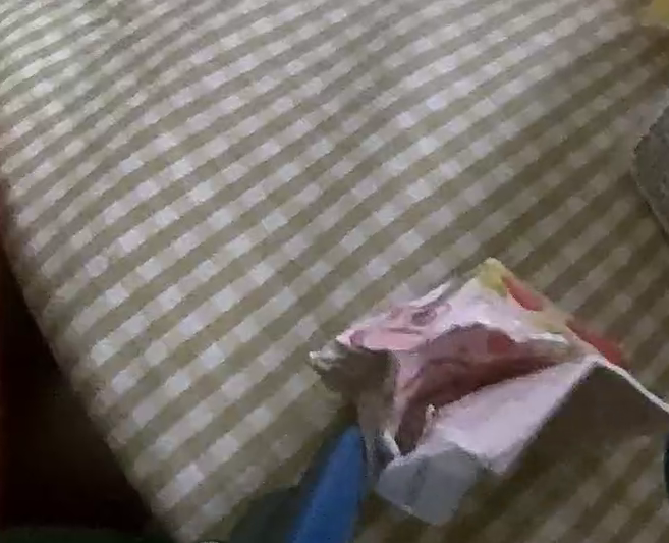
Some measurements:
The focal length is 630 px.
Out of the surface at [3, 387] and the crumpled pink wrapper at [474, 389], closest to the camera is the crumpled pink wrapper at [474, 389].
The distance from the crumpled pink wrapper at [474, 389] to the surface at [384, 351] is 0.019 metres.
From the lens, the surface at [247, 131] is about 0.184 metres away.
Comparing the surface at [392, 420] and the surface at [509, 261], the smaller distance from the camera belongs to the surface at [392, 420].
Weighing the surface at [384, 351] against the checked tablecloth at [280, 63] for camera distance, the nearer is the surface at [384, 351].
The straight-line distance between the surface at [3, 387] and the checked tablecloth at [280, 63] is 0.130 metres.
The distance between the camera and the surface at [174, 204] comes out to 0.176 metres.
